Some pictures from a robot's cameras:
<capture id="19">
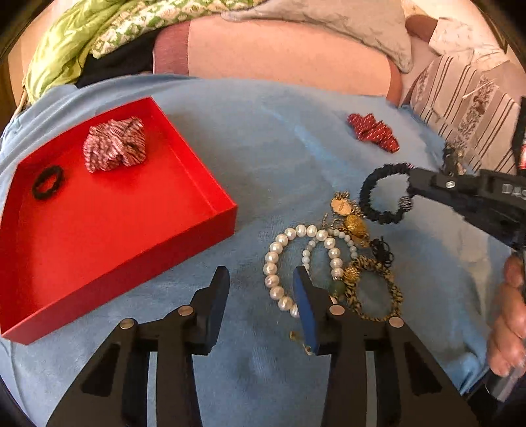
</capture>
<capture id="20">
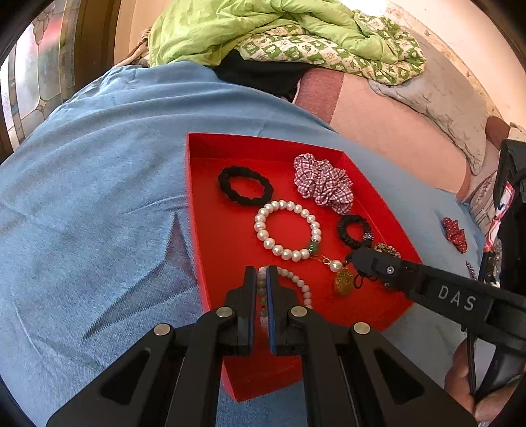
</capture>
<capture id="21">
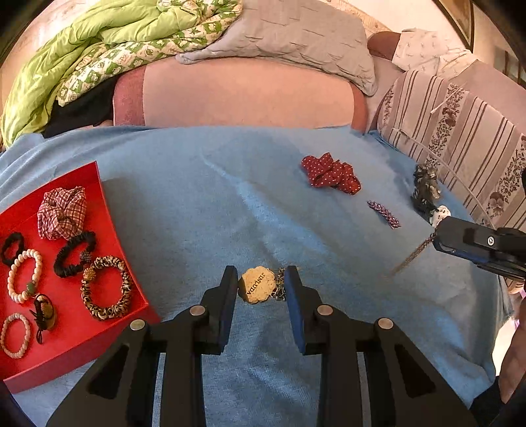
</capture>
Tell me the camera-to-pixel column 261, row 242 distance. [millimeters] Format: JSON {"estimate_mm": 206}
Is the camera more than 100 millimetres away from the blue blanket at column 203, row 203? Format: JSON {"estimate": true}
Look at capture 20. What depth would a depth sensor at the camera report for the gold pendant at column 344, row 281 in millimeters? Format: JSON {"estimate_mm": 161}
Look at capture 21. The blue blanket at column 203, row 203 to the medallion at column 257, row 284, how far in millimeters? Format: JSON {"estimate_mm": 137}
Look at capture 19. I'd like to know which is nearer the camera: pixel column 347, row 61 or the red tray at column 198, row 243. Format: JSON {"estimate": "red tray at column 198, row 243"}
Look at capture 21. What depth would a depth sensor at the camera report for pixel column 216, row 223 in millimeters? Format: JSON {"estimate_mm": 214}
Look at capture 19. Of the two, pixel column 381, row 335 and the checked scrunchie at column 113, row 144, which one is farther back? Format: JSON {"estimate": "checked scrunchie at column 113, row 144"}
